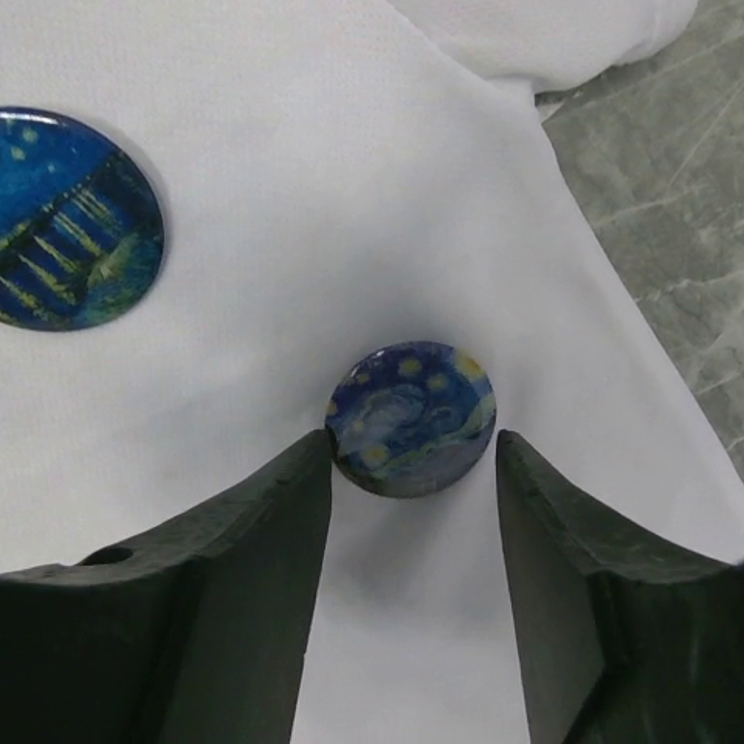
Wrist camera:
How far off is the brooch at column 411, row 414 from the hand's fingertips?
0.7cm
